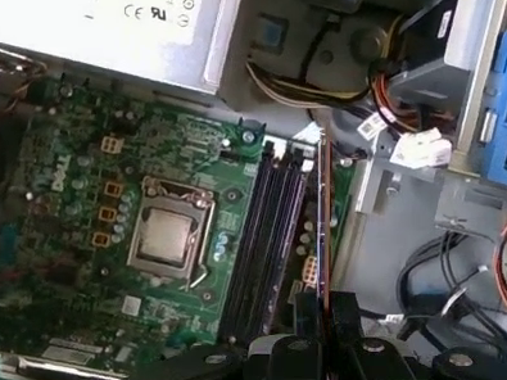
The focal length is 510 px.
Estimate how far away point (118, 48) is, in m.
0.216
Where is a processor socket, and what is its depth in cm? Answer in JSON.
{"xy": [171, 233], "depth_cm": 35.7}
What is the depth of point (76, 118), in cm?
35.7
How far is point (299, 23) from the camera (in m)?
0.370
